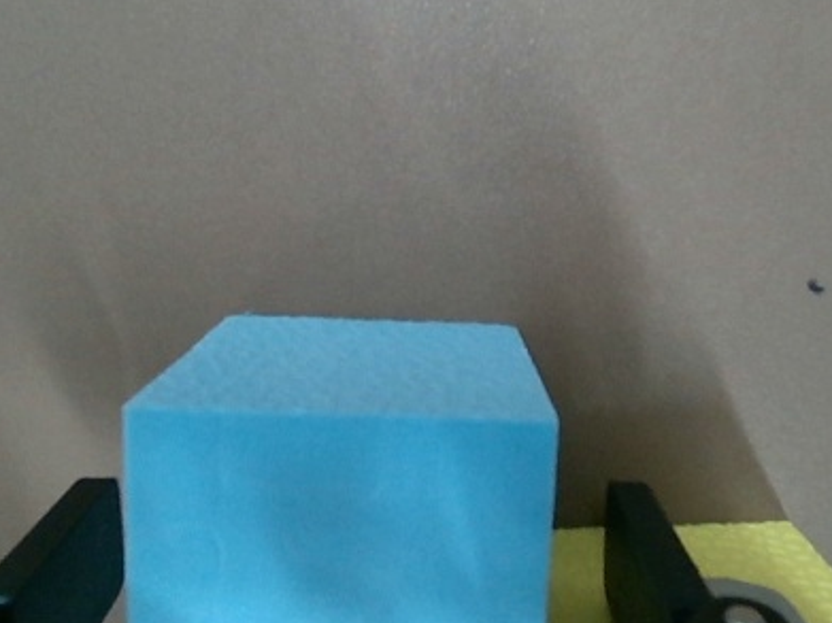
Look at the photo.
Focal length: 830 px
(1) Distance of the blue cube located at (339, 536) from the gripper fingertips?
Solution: About 5.6 centimeters straight-line.
